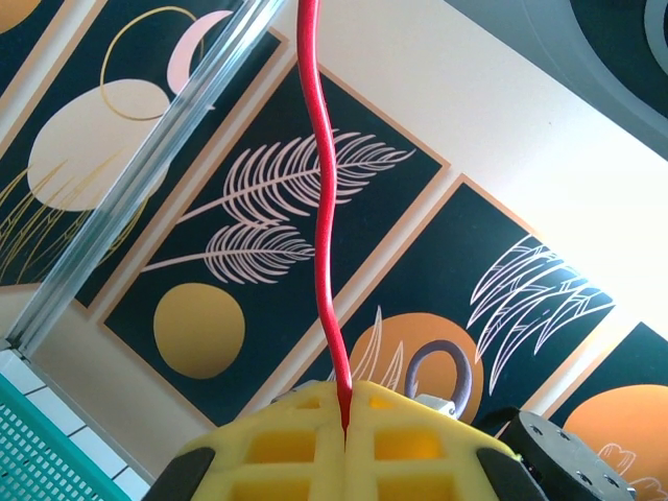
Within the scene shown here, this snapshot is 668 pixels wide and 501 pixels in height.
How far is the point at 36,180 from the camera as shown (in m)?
0.579

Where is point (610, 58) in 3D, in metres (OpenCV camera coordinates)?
(1.460, -1.018, 2.145)

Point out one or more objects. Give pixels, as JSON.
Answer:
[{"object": "red cable", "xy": [321, 210]}]

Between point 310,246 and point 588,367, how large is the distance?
1.598ft

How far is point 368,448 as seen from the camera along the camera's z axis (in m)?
0.065

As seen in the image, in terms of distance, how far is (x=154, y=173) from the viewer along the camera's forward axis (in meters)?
0.740

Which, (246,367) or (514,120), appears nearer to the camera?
(514,120)

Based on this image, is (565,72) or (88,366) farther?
(565,72)

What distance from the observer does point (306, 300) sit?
2.355 ft

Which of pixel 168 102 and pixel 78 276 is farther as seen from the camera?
pixel 78 276

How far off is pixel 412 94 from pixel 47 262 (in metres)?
0.693

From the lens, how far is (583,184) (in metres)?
0.636

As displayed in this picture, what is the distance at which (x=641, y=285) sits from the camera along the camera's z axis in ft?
2.062

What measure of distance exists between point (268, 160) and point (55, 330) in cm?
53.0

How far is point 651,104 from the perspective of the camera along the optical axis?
7.047ft

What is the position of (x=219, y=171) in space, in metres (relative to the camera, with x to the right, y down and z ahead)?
(-0.199, -0.144, 0.732)

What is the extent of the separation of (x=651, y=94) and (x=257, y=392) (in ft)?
8.259

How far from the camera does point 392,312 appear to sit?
2.276 ft
